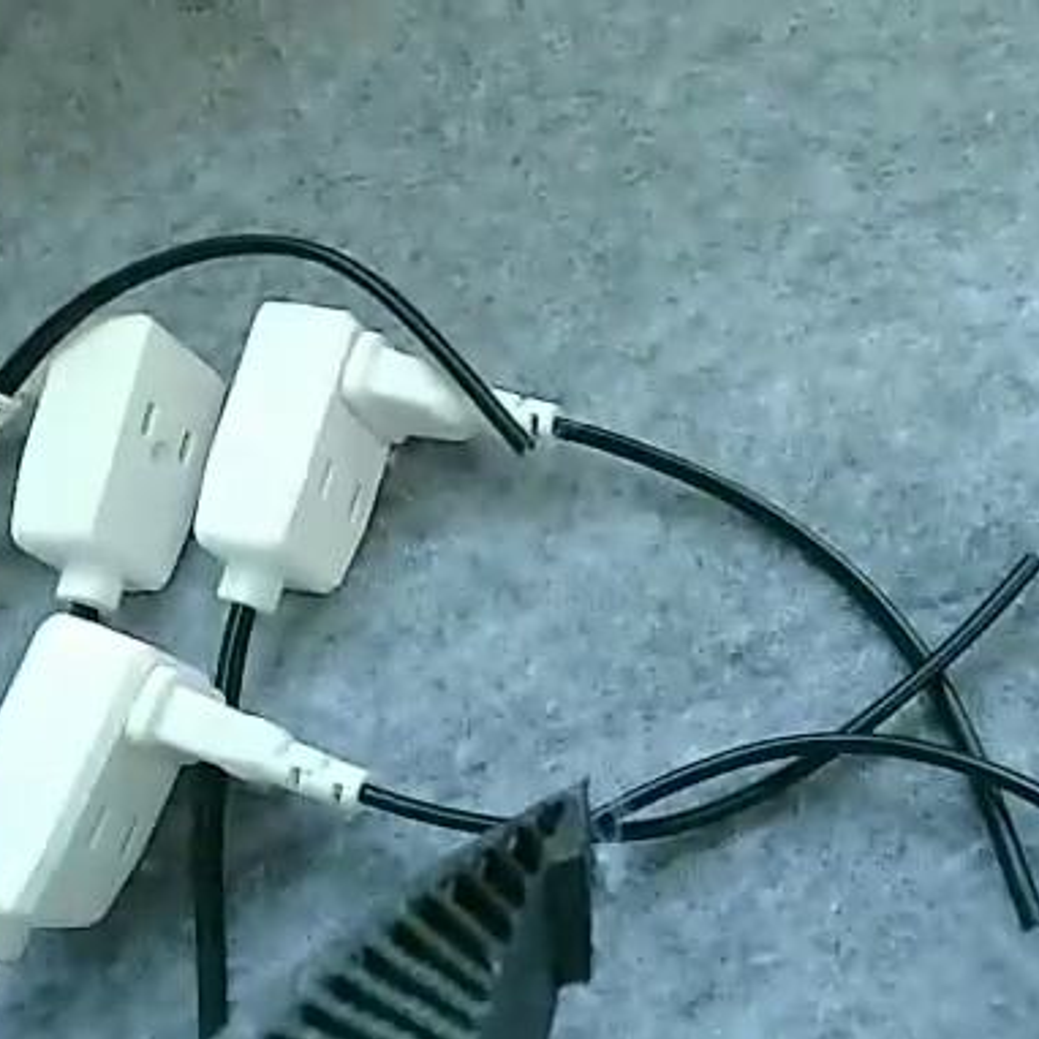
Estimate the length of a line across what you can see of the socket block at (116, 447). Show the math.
Real size ~ 5.2 cm
Edges: (79, 599), (149, 316)
Size in the image = sqrt((149 - 79)**2 + (599 - 316)**2) = 292 px
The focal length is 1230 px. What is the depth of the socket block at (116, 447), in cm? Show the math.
Depth = focal length * real size / size in the image = 1230 * 5.2 / 292 = 21.9 cm
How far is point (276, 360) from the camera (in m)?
0.215
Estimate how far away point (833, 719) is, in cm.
19.6
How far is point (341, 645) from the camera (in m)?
0.213
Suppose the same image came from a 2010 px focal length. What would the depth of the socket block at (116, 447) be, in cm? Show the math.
Depth = focal length * real size / size in the image = 2010 * 5.2 / 292 = 35.8 cm
